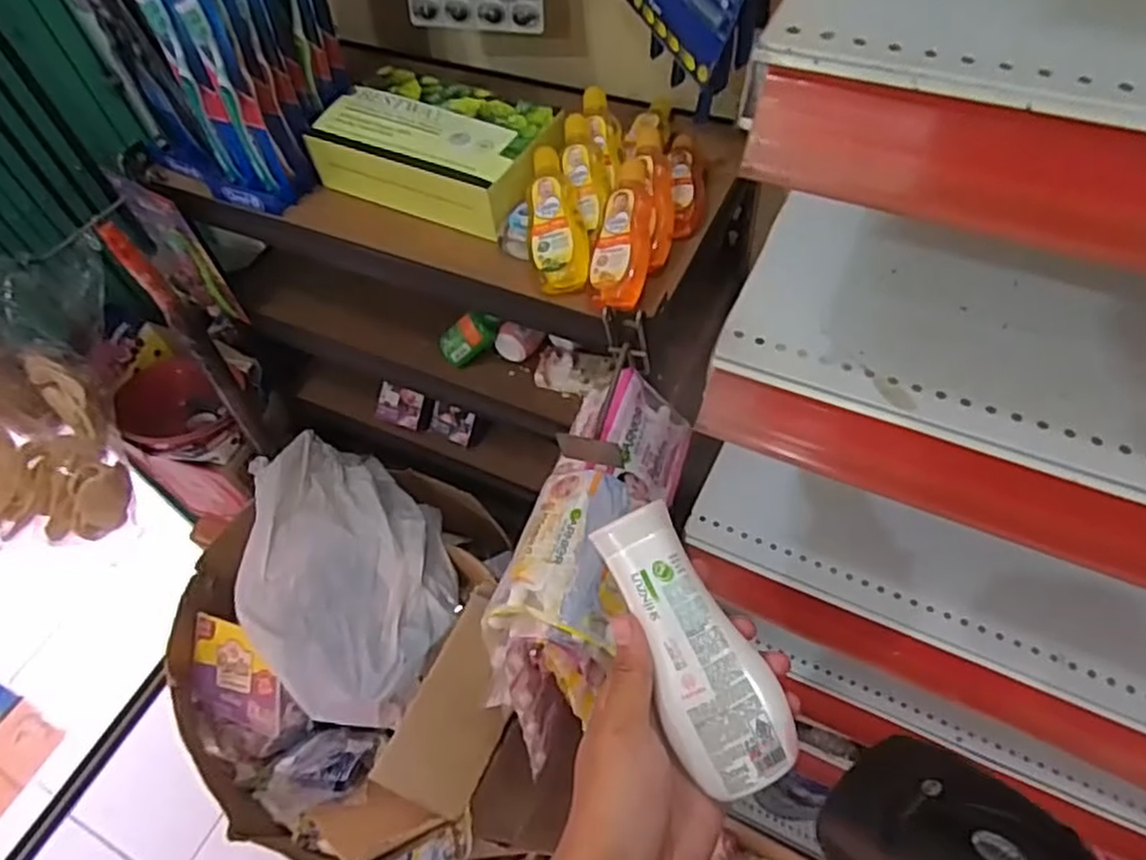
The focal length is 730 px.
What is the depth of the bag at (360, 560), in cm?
95.0
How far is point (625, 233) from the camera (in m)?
0.599
